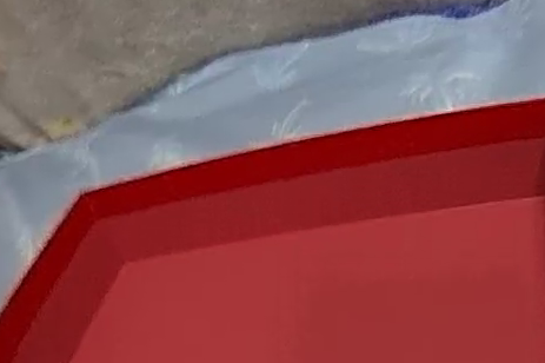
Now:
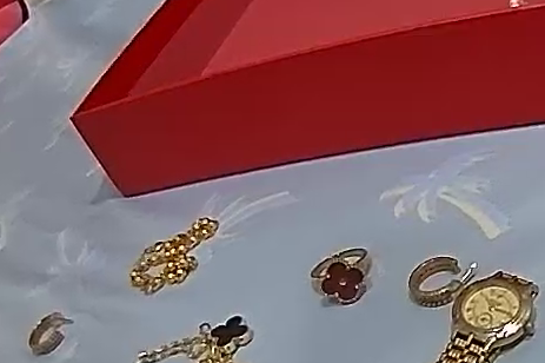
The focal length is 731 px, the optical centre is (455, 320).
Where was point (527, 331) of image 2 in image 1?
out of view
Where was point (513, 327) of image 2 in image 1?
out of view
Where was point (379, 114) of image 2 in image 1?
out of view
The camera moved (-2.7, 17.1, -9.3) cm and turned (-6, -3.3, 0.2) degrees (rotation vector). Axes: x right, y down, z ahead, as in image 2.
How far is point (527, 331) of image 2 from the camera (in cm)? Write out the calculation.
Same point in image 1: out of view, so can't triangulate
Estimated depth: about 19.9 cm
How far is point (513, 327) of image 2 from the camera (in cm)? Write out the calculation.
Same point in image 1: out of view, so can't triangulate
Estimated depth: about 19.7 cm
